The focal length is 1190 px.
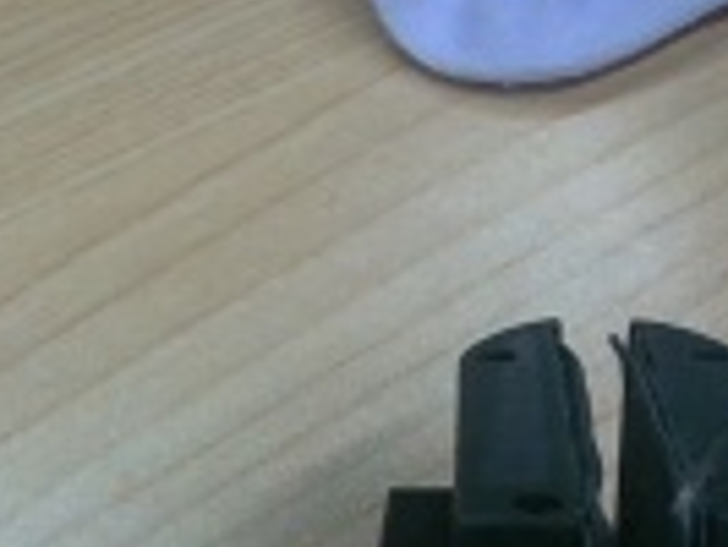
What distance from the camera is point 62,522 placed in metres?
0.126

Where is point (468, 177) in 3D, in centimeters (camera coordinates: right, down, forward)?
(1.3, -1.2, 14.9)

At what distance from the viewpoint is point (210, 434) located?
131 mm

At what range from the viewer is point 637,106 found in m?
0.155

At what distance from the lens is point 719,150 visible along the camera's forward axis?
0.151m

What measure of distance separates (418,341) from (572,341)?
0.70 inches

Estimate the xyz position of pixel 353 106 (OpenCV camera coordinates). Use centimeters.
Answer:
(-0.1, -2.1, 15.6)

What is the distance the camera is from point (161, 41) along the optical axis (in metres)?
0.162

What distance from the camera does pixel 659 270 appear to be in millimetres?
141

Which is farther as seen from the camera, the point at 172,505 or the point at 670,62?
the point at 670,62

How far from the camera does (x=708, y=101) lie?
0.156m

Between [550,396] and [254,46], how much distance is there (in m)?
0.089

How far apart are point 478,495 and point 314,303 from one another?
67 mm

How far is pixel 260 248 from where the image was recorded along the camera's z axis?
0.472 feet

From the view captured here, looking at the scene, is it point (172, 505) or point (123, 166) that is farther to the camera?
point (123, 166)

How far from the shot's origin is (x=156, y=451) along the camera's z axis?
13.0 cm

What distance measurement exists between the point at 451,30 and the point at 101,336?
0.060m

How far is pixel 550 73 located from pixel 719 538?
0.095 m

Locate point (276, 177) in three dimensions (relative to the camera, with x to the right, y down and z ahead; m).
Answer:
(-0.010, -0.011, 0.149)
